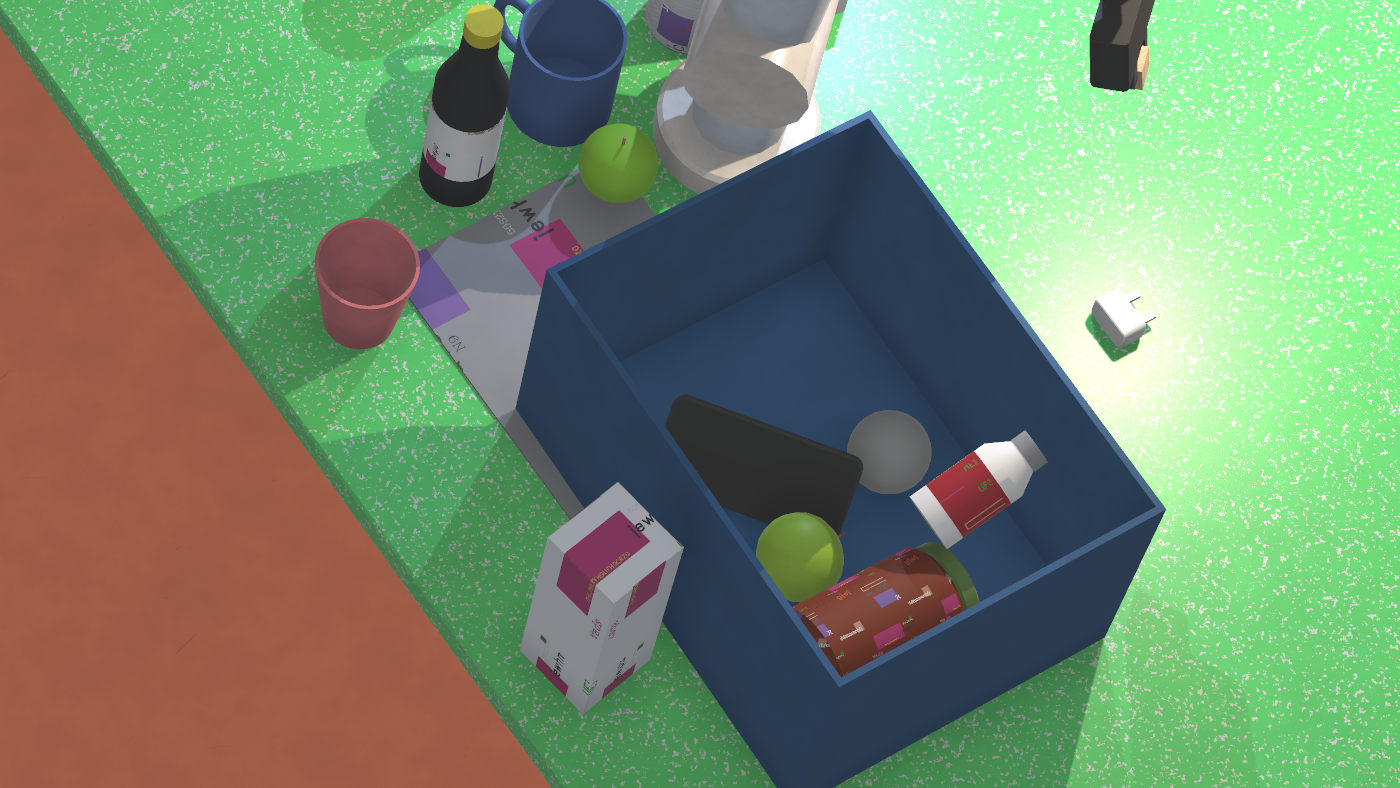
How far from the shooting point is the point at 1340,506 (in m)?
3.987

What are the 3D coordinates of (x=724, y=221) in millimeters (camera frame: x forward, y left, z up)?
(3840, -19, 134)

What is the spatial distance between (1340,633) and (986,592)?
0.287 m

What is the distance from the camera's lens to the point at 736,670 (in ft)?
12.329

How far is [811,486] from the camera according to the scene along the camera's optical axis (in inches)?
152.74

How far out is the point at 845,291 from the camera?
13.167 feet

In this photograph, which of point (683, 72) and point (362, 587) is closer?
point (683, 72)

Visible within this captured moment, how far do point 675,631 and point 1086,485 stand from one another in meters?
0.338

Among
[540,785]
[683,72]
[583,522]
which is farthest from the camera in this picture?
[540,785]

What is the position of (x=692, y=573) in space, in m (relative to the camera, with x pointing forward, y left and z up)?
(3.748, 0.006, -0.136)

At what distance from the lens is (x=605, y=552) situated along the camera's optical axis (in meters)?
3.654

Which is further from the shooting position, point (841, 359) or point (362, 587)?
point (362, 587)

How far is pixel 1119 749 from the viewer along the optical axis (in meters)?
3.853

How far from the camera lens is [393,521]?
3.860m

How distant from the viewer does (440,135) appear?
3.926 metres

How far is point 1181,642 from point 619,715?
1.498 feet

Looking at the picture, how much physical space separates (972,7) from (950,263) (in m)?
0.414
